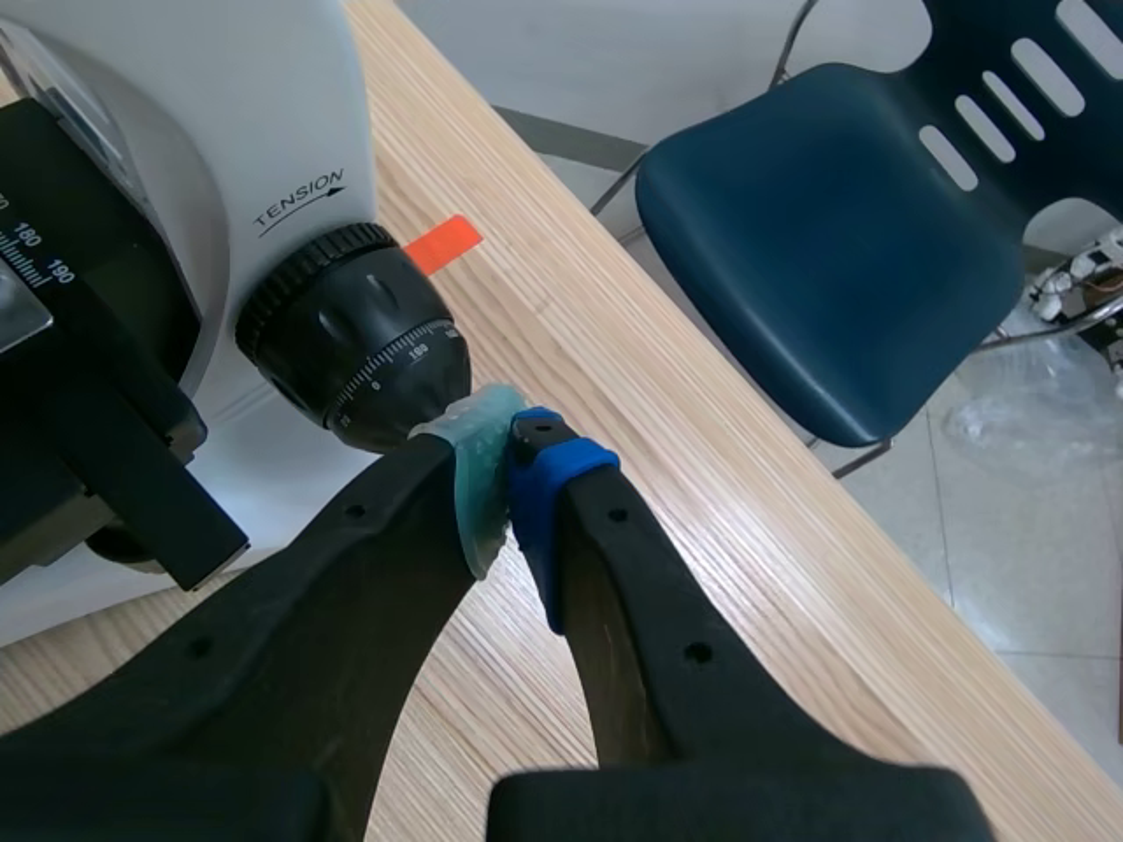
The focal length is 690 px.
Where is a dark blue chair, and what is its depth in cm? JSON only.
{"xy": [825, 228], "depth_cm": 84.4}
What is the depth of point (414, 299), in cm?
18.8
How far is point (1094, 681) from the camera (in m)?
1.30
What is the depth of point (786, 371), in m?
0.76
